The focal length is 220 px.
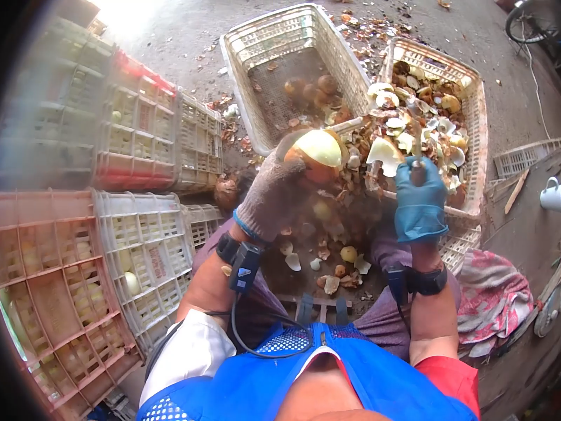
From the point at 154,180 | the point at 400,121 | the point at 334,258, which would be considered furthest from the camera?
the point at 334,258

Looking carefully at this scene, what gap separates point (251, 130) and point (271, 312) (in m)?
0.431

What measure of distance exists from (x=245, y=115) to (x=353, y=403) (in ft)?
1.998

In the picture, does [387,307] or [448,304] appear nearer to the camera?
[448,304]

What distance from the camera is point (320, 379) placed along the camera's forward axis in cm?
17.7

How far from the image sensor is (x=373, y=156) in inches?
13.09

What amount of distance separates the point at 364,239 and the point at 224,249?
56.1 centimetres

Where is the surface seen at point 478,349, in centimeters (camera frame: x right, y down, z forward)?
(53.3, 39.3, 30.5)

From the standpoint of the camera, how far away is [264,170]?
28.4 centimetres

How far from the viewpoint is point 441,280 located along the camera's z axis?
0.738 ft

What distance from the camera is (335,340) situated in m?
0.257

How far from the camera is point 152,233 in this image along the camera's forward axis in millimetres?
439

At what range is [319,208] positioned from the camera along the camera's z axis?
25.76 inches

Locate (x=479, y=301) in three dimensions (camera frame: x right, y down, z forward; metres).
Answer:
(0.483, 0.227, 0.323)

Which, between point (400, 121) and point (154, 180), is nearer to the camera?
point (400, 121)

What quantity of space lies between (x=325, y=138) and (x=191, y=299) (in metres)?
0.303

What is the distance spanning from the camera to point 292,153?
0.248 meters

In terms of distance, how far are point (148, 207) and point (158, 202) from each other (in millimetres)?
38

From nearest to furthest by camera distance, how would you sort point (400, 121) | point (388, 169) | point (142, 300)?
point (388, 169) → point (142, 300) → point (400, 121)

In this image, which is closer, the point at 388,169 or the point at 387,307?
the point at 388,169

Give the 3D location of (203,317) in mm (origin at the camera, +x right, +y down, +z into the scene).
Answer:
(-109, 142, 253)

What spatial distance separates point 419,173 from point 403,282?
16.1 cm

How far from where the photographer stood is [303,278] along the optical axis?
779 mm
